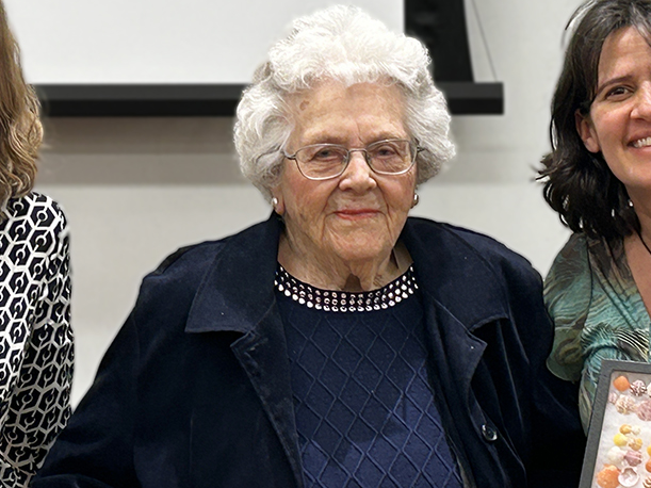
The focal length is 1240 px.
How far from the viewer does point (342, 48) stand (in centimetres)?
196

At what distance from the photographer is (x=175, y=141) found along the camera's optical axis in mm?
3316

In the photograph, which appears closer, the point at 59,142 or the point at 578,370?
the point at 578,370

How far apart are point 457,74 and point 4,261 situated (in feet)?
5.34

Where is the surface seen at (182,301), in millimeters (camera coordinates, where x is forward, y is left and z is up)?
(1977, 227, -91)

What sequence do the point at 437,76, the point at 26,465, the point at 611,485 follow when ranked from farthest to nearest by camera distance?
the point at 437,76 > the point at 26,465 > the point at 611,485

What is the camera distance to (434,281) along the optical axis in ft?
6.60

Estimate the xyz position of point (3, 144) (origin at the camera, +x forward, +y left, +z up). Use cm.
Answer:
(206, 53, 16)

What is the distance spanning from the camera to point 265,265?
1.99 meters

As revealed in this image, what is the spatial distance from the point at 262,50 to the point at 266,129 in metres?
1.25

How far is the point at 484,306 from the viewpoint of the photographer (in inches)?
77.8

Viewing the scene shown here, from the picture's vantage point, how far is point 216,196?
3346 millimetres

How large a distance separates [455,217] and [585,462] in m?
1.70

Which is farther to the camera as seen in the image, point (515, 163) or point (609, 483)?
point (515, 163)

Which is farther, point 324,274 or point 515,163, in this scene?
point 515,163

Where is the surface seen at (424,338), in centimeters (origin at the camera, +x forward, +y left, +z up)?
(198, -16, -15)

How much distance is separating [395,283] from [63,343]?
56 cm

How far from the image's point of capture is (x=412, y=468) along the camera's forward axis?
1.86 m

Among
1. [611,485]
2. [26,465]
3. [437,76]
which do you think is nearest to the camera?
[611,485]

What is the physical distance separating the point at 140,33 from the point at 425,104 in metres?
1.38

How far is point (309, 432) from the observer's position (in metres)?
1.87

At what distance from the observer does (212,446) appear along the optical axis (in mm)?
1892

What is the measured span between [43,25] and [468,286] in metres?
1.64
